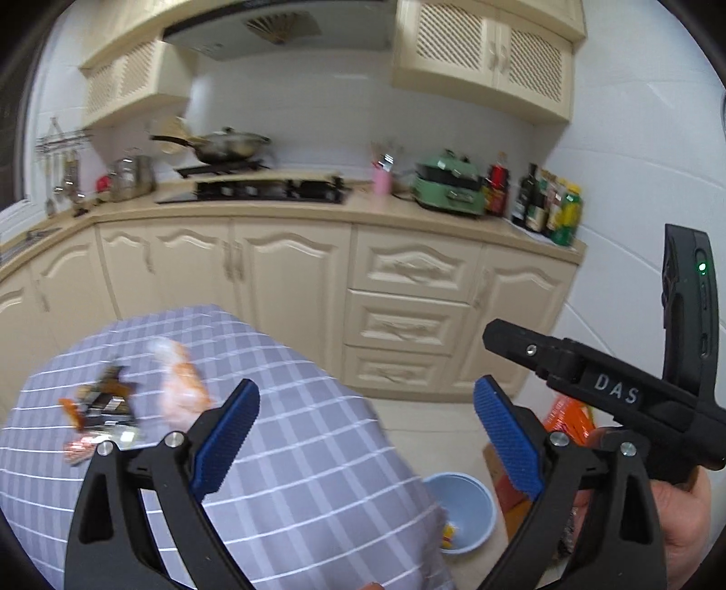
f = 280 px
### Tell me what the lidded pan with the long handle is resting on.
The lidded pan is resting on the stove set into the countertop.

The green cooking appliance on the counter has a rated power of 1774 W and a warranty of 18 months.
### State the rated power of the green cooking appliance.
The green cooking appliance has a rated power of 1774 W.

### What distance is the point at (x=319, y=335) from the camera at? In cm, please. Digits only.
100.7

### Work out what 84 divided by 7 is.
84 divided by 7 is 12.

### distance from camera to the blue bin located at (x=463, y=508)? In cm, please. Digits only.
64.5

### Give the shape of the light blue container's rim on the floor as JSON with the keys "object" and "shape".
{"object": "light blue container rim", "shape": "round"}

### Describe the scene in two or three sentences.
This is a fisheye view of a kitchen with cream cabinets running along white walls and a long countertop holding cookware, a stove and bottles. A table with a checked covering stands in front, with a few blurry packaged items on it. Black gripper fingers with blue pads frame the view, and a hand is visible at the right.

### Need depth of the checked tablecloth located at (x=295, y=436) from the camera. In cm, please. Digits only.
24.6

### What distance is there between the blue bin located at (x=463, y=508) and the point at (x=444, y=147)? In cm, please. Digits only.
145.0

